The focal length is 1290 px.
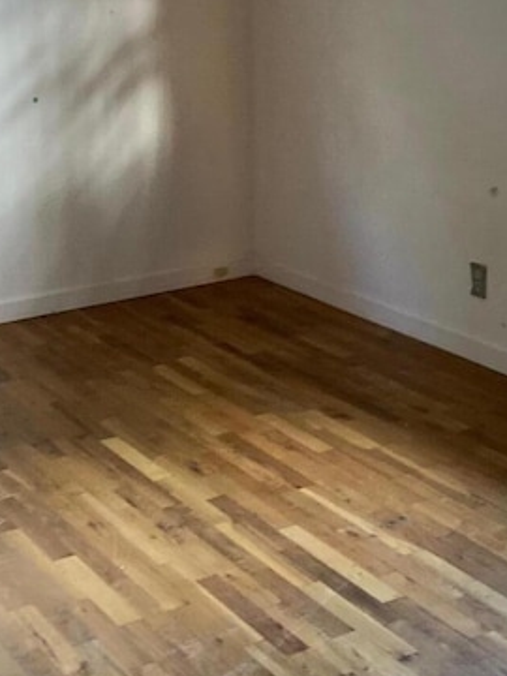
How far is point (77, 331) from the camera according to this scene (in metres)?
4.75

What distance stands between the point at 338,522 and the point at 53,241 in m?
2.05

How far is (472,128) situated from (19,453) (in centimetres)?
177

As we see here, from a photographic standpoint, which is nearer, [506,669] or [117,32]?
[506,669]

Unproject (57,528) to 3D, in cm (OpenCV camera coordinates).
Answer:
(-50, 48, 326)

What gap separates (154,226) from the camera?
5.12 meters

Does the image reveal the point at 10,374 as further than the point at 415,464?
Yes

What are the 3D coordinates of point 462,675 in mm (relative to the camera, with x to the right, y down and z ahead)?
(412, 667, 2641)

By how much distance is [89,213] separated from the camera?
494 centimetres

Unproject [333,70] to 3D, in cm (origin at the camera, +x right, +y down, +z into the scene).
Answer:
(29, -99, 475)

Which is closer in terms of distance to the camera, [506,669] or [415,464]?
[506,669]

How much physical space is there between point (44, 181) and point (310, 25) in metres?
1.16

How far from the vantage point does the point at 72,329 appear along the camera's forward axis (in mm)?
4771

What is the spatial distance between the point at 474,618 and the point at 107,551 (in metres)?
0.88

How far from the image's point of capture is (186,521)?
3.31 metres

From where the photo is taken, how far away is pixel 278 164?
5.16 m

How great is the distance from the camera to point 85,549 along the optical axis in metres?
3.16

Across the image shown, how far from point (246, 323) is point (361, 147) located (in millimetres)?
771

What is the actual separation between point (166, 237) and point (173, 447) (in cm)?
159

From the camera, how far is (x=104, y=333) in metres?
4.73

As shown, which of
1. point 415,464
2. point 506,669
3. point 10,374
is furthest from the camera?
point 10,374

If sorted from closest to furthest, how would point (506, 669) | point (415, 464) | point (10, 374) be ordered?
point (506, 669) → point (415, 464) → point (10, 374)

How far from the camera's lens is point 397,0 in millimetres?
4385
